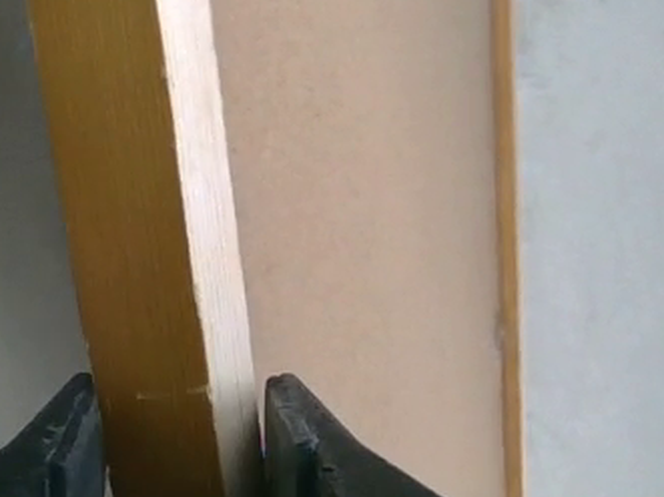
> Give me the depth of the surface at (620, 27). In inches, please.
19.2 inches
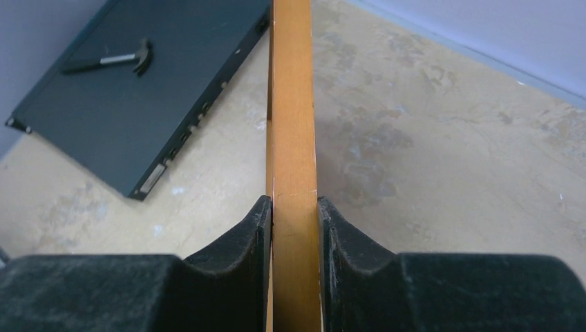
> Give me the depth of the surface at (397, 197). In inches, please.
17.7 inches
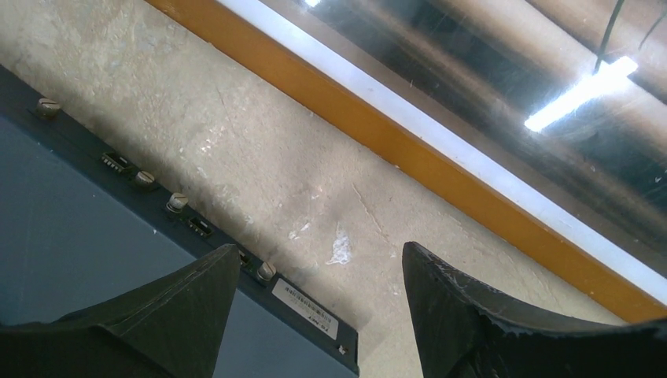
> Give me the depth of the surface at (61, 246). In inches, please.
7.4 inches
